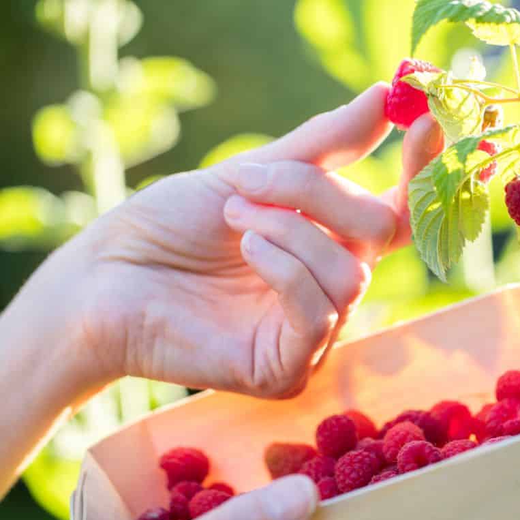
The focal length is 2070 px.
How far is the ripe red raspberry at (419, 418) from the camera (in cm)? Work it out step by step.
Edges: (384, 425), (448, 439)
Real size ~ 2.6 cm
Size in the image = sqrt((448 - 384)**2 + (439 - 425)**2) = 66 px
Distance = focal length * real size / size in the image = 2070 * 2.6 / 66 = 81.5 cm
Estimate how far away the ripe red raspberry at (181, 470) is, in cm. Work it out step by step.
Edges: (159, 465), (210, 465)
Real size ~ 2.1 cm
Size in the image = 210 - 159 = 51 px
Distance = focal length * real size / size in the image = 2070 * 2.1 / 51 = 85.2 cm
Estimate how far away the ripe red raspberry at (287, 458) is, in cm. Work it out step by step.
Edges: (264, 454), (316, 454)
Real size ~ 2.1 cm
Size in the image = 316 - 264 = 52 px
Distance = focal length * real size / size in the image = 2070 * 2.1 / 52 = 83.6 cm
